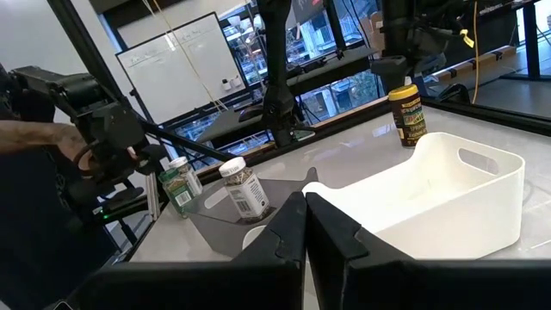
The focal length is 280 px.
Query: gripper has to go right for the white-capped jar near 245,190? Yes or no?
Result: no
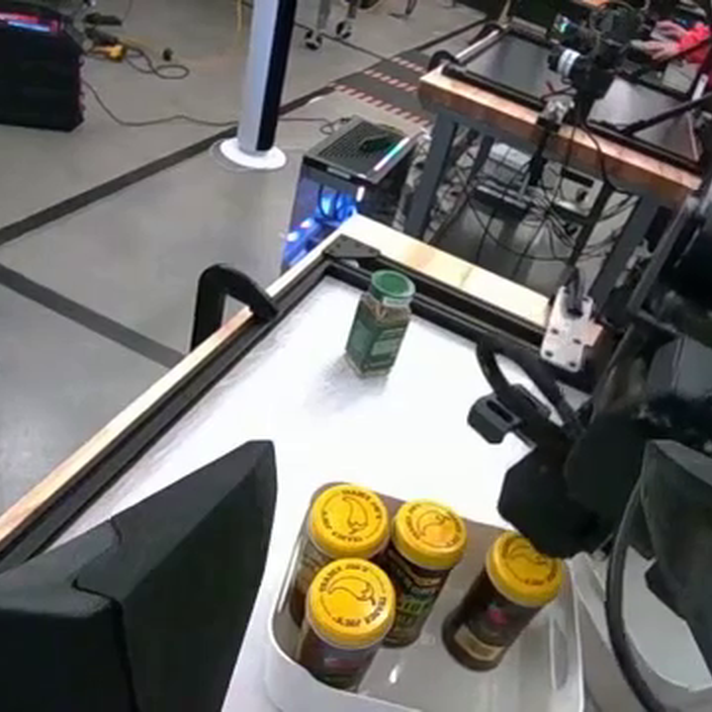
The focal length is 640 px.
Query: gripper has to go right for the yellow-lidded jar near 349,620? Yes or no?
Result: no
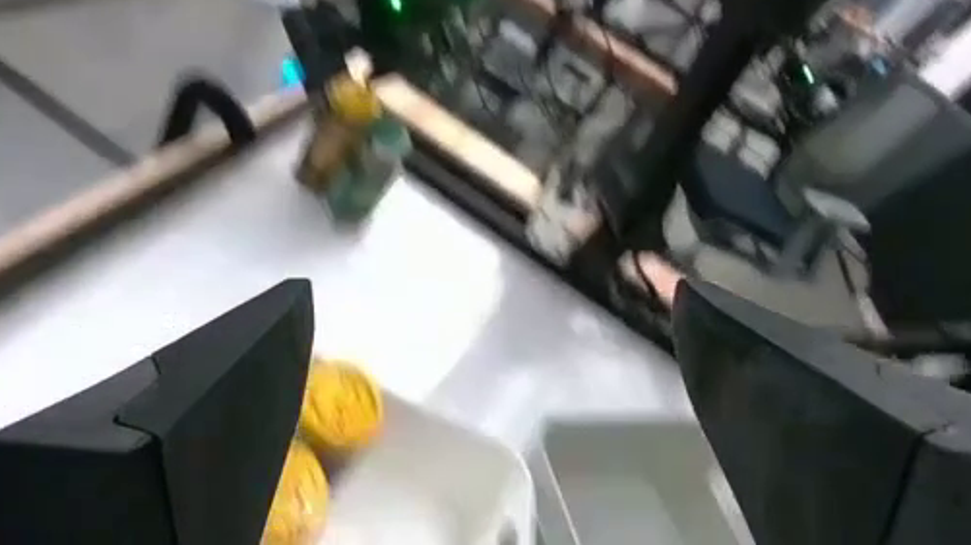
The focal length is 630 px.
Query: gripper has to go right for the yellow-lidded jar near 342,410? Yes or no?
Result: no
